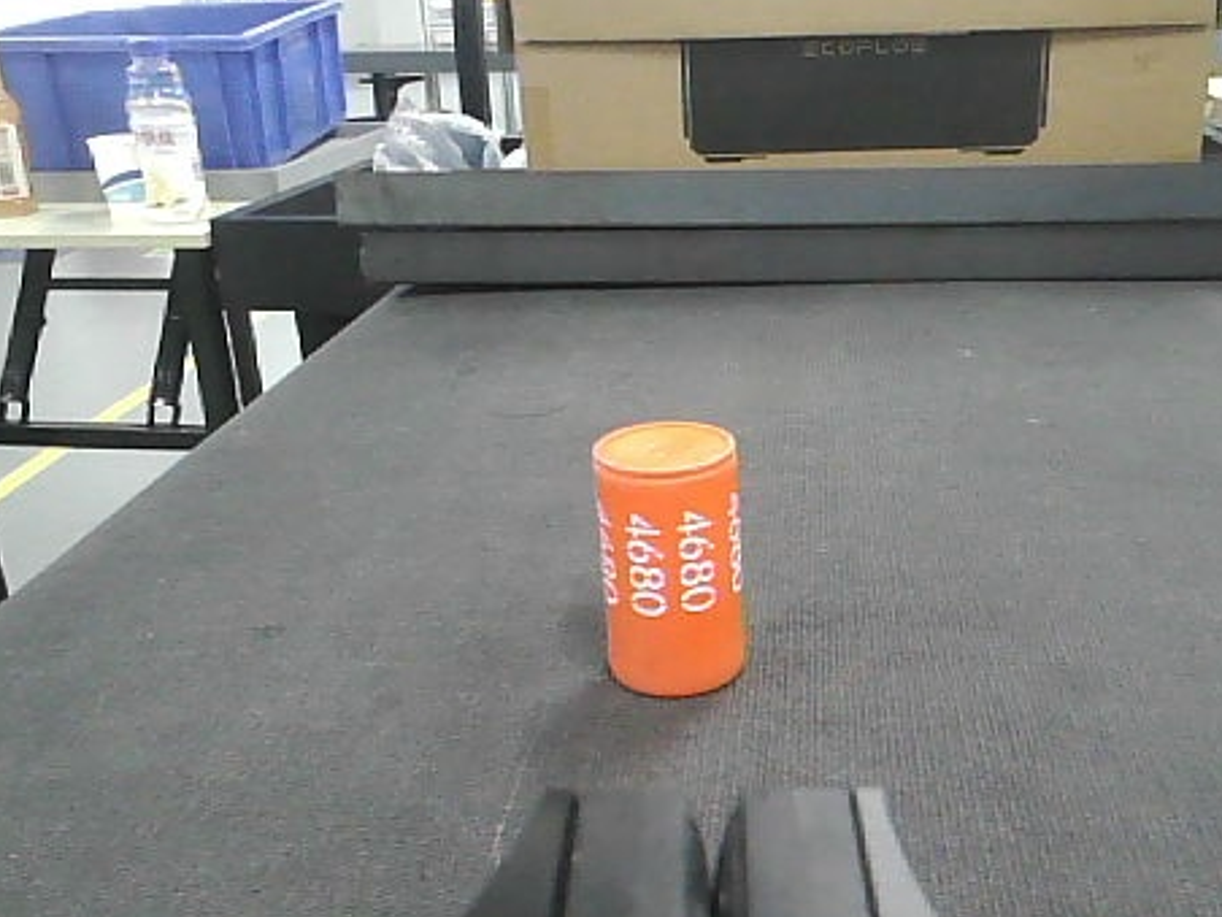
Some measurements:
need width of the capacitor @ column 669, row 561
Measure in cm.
Around 4.3 cm across.
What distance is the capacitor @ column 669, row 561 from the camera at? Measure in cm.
That's 41.1 cm.
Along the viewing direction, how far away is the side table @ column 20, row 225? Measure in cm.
It's roughly 144.5 cm from the lens.
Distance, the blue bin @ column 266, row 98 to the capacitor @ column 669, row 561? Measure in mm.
1316 mm
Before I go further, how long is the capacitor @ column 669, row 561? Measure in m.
Maybe 0.088 m.
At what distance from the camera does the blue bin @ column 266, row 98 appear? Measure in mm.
1537 mm.
